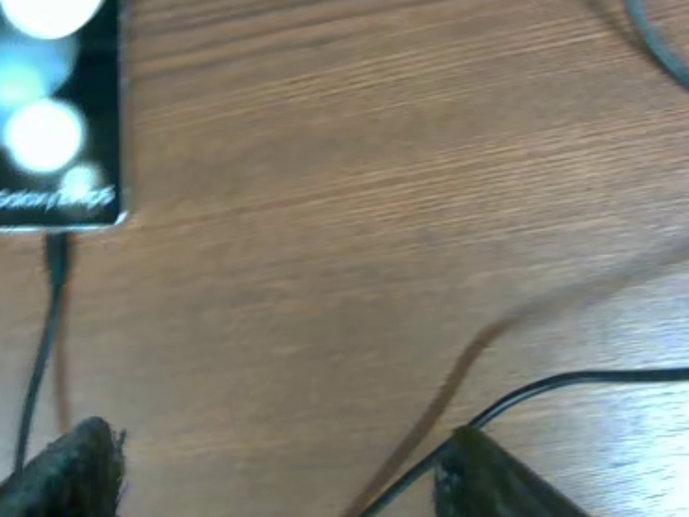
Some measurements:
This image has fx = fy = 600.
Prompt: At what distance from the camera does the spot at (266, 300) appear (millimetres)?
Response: around 268 mm

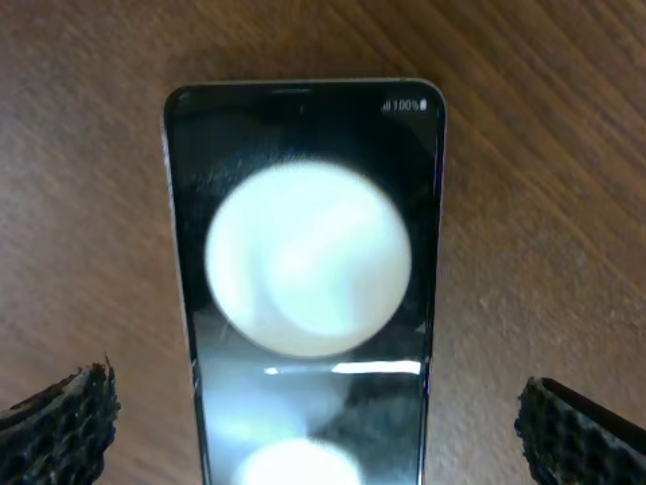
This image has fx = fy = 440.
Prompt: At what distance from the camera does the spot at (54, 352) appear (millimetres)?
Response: around 141 mm

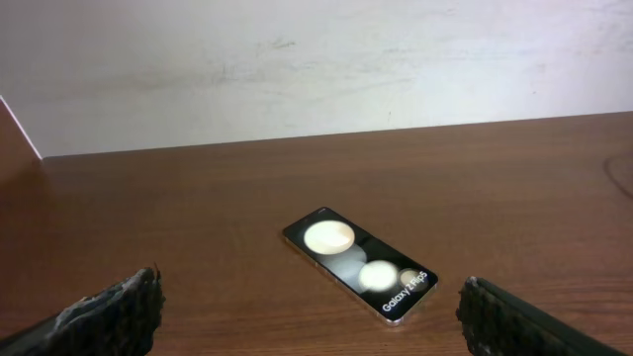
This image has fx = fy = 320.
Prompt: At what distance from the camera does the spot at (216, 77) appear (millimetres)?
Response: around 568 mm

